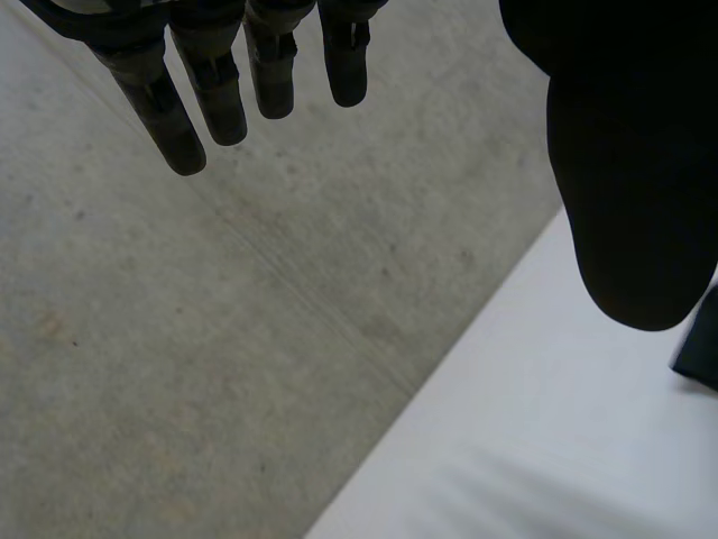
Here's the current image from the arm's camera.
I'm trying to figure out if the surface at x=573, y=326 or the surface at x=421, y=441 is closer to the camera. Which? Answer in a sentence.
Of the surface at x=573, y=326 and the surface at x=421, y=441, nearest the camera position is the surface at x=573, y=326.
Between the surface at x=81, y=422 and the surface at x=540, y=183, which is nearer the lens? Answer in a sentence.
Looking at the surface at x=540, y=183 and the surface at x=81, y=422, what sits nearer the lens is the surface at x=81, y=422.
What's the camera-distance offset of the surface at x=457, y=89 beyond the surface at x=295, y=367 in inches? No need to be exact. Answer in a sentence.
Behind the surface at x=295, y=367, at a greater camera distance, sits the surface at x=457, y=89, by 6 inches.
